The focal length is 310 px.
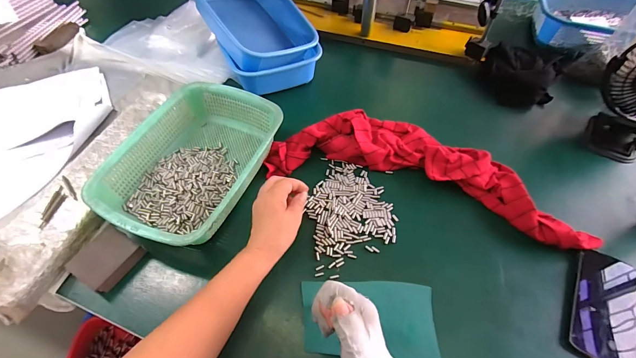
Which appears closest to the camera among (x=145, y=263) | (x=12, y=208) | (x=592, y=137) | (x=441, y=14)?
(x=145, y=263)

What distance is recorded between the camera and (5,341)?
4.771ft

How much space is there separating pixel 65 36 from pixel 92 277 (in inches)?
28.49

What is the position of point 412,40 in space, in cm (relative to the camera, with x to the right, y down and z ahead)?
(23.9, -35.2, 78.3)

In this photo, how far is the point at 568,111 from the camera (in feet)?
2.273

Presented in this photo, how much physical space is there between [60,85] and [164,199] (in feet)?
1.498

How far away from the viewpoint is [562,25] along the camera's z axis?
0.728 metres

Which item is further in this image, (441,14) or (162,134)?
(441,14)

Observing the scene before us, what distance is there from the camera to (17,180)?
1.771ft

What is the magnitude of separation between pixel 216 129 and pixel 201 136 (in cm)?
3.2

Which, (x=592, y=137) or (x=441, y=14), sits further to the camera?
(x=441, y=14)

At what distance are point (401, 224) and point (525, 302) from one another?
0.192 m

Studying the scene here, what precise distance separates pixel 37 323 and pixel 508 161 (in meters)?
2.159

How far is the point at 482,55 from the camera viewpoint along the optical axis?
708 millimetres

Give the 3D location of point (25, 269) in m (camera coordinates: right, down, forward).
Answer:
(-0.395, 0.122, 0.407)

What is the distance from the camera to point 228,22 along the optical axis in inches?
29.37

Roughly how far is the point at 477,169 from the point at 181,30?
778mm

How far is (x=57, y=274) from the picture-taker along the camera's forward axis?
1.411 feet

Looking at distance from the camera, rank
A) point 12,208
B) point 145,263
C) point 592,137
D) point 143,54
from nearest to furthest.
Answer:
1. point 145,263
2. point 12,208
3. point 592,137
4. point 143,54

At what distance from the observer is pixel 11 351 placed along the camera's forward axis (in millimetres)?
1463

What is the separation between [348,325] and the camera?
0.279m

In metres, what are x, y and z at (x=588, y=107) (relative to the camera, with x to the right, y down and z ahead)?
(0.599, -0.158, 0.685)

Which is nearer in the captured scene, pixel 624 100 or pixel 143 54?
pixel 624 100
